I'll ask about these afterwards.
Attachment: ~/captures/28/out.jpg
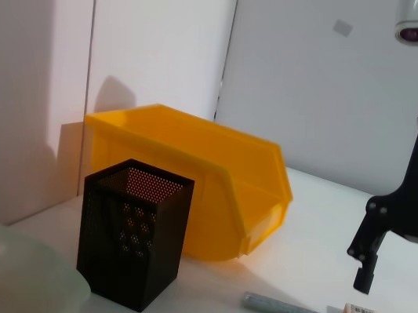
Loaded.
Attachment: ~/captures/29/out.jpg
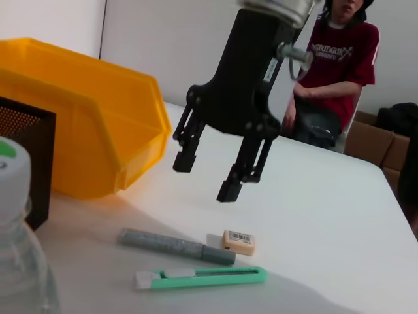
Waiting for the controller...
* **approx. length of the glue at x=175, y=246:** 11 cm
